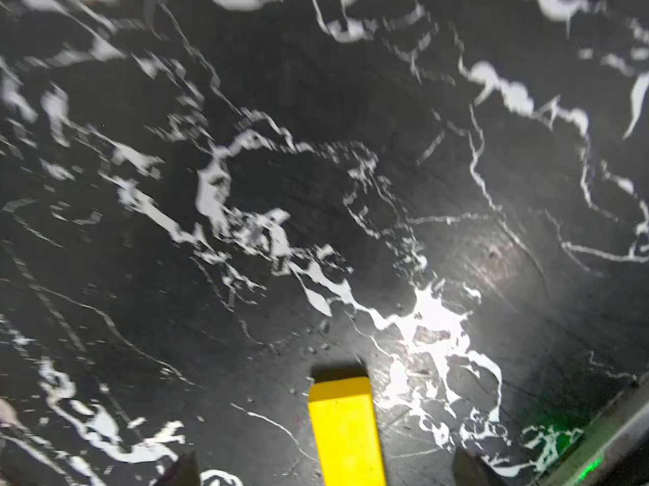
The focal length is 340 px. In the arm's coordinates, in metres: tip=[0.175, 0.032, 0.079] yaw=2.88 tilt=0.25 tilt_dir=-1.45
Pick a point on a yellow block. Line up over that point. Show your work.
Yellow block: pixel (341, 402)
Spot straight below the gripper: (349, 343)
Offset right in the picture: about -0.003 m
Offset up in the picture: about -0.020 m
Picture right, in the arm's axes = (cos(yaw), sin(yaw)) = (cos(2.88), sin(2.88)) = (-0.966, 0.259)
Picture up, in the arm's axes = (-sin(yaw), cos(yaw)) = (-0.259, -0.966)
Move = offset right * picture right + offset up * picture up = -0.003 * (-0.966, 0.259) + (-0.020) * (-0.259, -0.966) = (0.008, 0.019) m
Target = tip + move = (0.175, 0.032) + (0.008, 0.019) = (0.183, 0.051) m
Distance to move = sqrt(0.008^2 + 0.019^2) = 0.021 m
Lined up before moving (within 0.02 m)? 0.021 >= 0.02, so no
